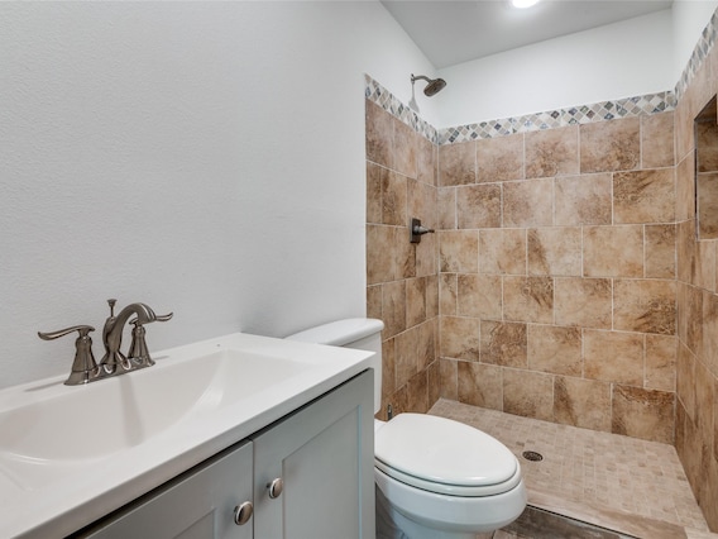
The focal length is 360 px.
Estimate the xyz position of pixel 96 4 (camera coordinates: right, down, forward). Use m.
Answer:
(-0.56, -0.57, 0.81)

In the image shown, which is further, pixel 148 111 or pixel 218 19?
pixel 218 19

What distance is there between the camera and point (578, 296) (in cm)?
214

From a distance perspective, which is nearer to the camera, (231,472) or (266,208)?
(231,472)

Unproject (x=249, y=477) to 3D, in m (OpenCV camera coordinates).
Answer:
(-0.17, 0.32, 0.57)

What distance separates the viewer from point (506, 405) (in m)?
2.36

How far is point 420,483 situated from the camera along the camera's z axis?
1.05 metres

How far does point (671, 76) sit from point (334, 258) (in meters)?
2.08

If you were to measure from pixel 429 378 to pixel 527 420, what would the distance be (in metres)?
0.66

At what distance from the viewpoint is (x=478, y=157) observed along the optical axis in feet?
7.89

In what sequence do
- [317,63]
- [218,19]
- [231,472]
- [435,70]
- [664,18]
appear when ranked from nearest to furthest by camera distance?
[231,472] → [218,19] → [317,63] → [664,18] → [435,70]

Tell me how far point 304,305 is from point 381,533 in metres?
0.87

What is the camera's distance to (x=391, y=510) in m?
1.14

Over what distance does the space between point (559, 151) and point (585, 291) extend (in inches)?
34.0

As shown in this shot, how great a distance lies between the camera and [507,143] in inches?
90.6

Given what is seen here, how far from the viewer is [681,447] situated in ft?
5.78

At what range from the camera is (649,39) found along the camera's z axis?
194cm

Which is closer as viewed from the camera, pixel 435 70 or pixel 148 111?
pixel 148 111

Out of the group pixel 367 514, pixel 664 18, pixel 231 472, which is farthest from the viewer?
pixel 664 18

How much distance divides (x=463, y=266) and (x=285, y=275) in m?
1.54

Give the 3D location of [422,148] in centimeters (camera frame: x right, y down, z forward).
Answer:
(41, -78, 232)

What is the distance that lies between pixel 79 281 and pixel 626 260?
2440 mm

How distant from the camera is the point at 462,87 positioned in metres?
2.47
